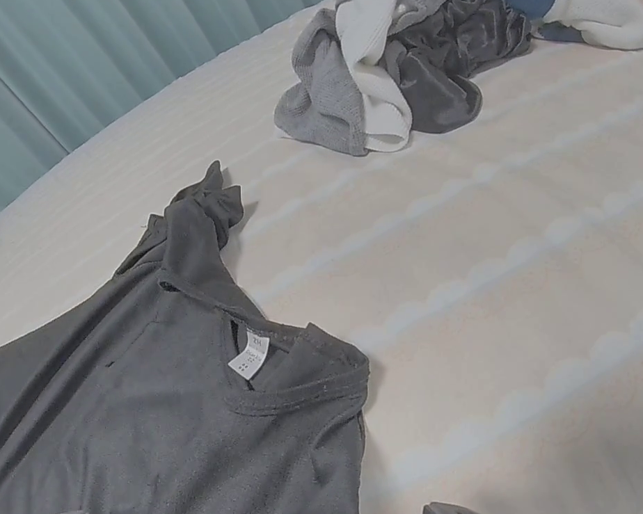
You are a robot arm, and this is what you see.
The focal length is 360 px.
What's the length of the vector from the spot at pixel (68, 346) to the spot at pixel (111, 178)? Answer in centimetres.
Just about 45.0 centimetres.

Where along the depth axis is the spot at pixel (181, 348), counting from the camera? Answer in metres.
Somewhere near 0.243 metres.

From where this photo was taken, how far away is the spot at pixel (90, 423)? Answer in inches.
8.6 inches or so.

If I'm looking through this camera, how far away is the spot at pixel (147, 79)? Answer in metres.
Somewhere near 1.365 metres.

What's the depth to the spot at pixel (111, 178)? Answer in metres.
Roughly 0.629 metres.

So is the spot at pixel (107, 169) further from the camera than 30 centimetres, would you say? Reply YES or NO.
YES

